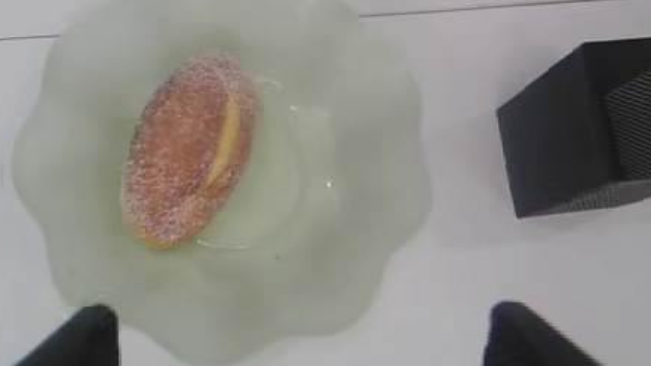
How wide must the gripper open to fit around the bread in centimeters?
6.0
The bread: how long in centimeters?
12.0
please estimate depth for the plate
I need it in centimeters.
42.5
